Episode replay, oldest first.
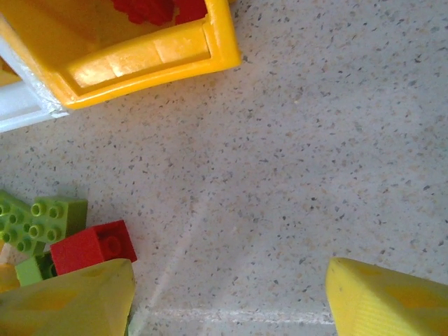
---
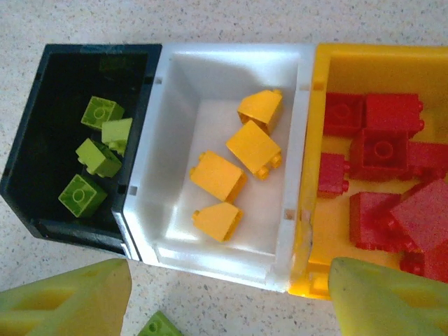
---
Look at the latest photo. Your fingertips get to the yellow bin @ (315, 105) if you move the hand 2 inches to the right, 1 inch up and 5 inches forward.
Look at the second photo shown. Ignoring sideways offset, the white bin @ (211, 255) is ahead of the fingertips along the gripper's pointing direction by 4 inches.
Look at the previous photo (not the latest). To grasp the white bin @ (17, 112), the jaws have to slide left.
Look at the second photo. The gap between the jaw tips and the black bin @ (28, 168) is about 9 inches.
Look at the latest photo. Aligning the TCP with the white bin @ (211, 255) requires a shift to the left.
